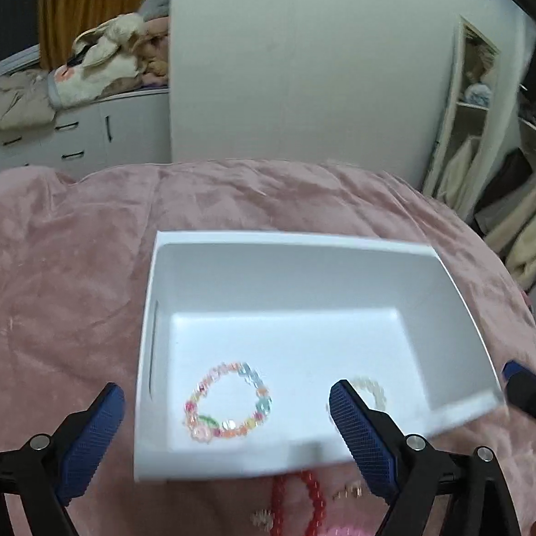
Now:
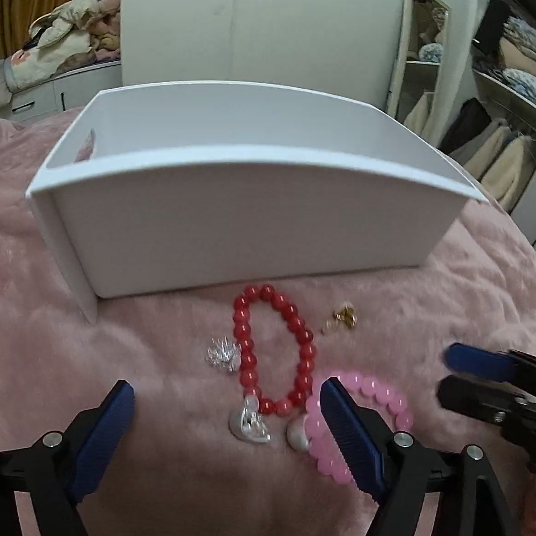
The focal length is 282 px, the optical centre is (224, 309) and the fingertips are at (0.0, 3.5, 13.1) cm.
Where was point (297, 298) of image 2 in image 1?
[321, 477]
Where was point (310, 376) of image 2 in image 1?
[317, 530]
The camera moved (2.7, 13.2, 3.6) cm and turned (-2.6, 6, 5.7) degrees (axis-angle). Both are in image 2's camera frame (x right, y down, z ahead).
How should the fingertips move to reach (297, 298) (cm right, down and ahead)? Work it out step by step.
Same point in image 1: (321, 477)
Lens distortion: too large to triangulate
Depth: about 18.0 cm
Right of the camera = (x - centre x) * depth / focal length = (297 - 224) * 18.0 / 282 = 4.7 cm
Down from the camera = (y - centre y) * depth / focal length = (298 - 309) * 18.0 / 282 = -0.7 cm
From the fingertips = (right, down, depth) - fingertips = (4.7, -0.7, 18.0) - (0.0, 3.5, 13.1) = (4.7, -4.2, 4.9) cm
Is that point where the fingertips would close? no
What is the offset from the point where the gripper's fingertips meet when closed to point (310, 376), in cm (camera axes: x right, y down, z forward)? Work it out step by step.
Same point in image 1: (317, 530)
Lens distortion: too large to triangulate
Depth: about 15.3 cm
Right of the camera: about 4.9 cm
Down from the camera: about 3.8 cm
From the fingertips = (right, down, depth) - fingertips = (4.9, 3.8, 15.3) - (0.0, 3.5, 13.1) = (4.9, 0.3, 2.2) cm
Is that point where the fingertips would close? no
